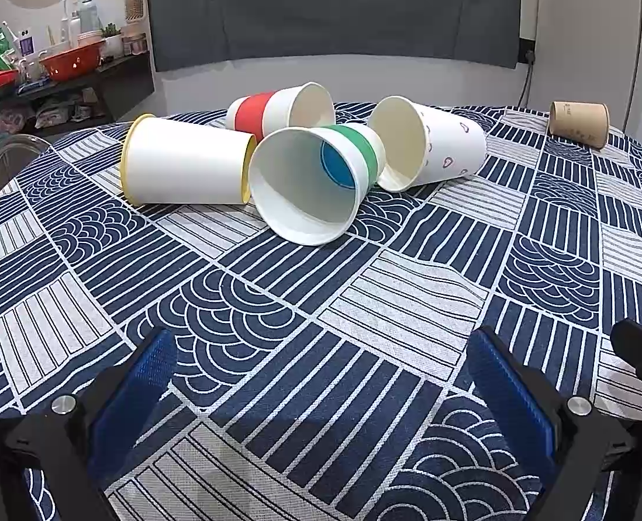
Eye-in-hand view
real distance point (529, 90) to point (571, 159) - 88.3 cm
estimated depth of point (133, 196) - 23.4 cm
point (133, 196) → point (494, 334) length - 24.3 cm
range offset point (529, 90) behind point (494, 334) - 88.9 cm
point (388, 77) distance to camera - 96.4 cm
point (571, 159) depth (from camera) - 35.8 cm
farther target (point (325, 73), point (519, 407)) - point (325, 73)
